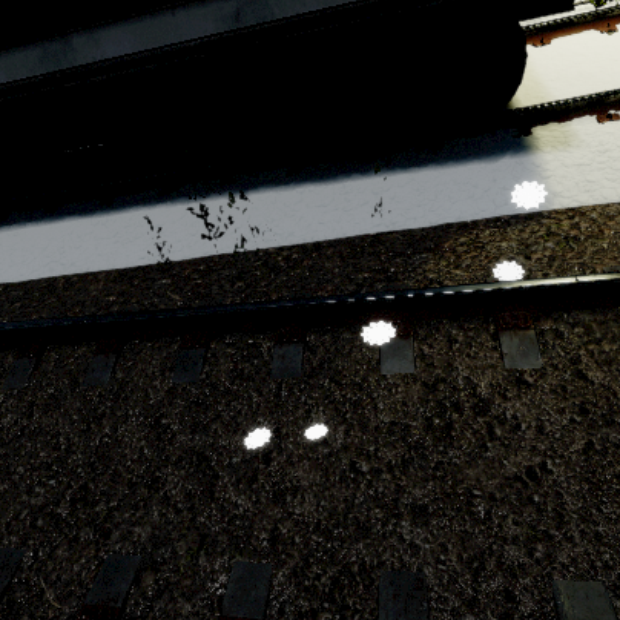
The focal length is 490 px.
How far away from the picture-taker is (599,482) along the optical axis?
2355 mm

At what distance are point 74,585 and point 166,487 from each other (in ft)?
2.10

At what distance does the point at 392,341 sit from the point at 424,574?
4.52ft

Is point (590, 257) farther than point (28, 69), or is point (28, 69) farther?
point (28, 69)

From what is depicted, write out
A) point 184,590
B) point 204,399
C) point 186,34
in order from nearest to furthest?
point 184,590 → point 204,399 → point 186,34

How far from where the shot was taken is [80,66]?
4.22 meters

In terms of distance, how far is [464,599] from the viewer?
2.11 metres

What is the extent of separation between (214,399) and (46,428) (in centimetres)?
121

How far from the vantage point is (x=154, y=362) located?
3536 mm

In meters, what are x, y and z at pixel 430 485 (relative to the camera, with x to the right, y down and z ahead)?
(0.61, 0.89, 2.50)

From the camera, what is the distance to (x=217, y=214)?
4.81 m

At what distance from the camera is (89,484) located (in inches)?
115

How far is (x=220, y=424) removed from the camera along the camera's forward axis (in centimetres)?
304

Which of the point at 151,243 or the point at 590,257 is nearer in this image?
the point at 590,257

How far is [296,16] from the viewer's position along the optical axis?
381cm

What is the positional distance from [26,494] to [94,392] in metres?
0.77

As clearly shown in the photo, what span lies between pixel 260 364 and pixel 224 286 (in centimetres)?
98

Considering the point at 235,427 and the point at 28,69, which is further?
the point at 28,69

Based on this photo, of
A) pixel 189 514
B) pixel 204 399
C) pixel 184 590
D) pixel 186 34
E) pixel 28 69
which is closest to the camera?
pixel 184 590

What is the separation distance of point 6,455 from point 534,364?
341 cm

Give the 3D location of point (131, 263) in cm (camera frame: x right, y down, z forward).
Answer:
(-173, -45, 468)

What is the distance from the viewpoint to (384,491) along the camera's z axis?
8.29 ft

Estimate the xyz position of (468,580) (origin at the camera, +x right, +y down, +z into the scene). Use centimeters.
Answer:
(69, 119, 216)
